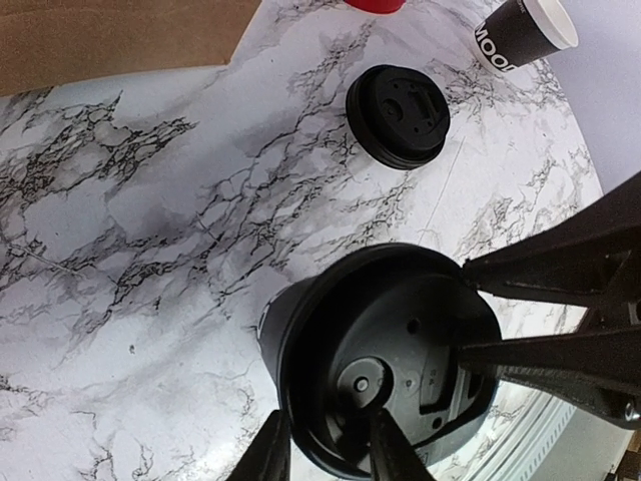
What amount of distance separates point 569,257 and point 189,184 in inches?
7.72

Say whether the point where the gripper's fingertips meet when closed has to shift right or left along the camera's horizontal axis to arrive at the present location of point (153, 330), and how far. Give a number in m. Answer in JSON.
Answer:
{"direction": "left", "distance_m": 0.103}

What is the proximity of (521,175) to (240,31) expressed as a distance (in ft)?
1.043

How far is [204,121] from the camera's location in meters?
0.201

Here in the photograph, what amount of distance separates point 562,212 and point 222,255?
1.352 ft

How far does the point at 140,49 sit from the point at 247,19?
0.066 m

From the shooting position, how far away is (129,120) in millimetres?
180

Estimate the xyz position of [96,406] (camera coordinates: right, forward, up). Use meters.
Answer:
(-0.139, 0.156, -0.096)

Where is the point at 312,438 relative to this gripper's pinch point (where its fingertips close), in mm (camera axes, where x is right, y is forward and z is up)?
(-5, 1, -7)

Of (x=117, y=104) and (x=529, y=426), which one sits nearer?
(x=117, y=104)

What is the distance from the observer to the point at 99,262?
16.8 centimetres

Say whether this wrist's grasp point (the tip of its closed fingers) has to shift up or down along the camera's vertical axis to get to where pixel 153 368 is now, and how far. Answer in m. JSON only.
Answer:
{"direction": "down", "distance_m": 0.019}

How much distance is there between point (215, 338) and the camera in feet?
0.630

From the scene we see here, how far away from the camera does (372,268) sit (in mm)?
104

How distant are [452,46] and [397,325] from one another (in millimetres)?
344

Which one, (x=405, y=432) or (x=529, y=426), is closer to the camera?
(x=405, y=432)

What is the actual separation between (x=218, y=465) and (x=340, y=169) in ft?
0.721

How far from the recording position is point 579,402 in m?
0.083

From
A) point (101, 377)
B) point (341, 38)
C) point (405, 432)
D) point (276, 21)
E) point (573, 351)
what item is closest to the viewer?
point (573, 351)

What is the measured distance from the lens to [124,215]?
176 mm

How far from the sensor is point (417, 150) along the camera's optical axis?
9.41 inches

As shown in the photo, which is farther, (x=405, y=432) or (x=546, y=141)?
(x=546, y=141)

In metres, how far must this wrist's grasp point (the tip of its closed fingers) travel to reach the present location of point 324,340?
0.026

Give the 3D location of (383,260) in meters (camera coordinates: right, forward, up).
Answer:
(0.018, 0.106, -0.004)

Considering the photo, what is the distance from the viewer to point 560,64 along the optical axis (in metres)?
0.426

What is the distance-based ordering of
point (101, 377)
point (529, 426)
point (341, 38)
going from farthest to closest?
point (529, 426) → point (341, 38) → point (101, 377)

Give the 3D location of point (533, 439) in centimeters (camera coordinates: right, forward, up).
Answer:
(25.3, 31.5, -23.5)
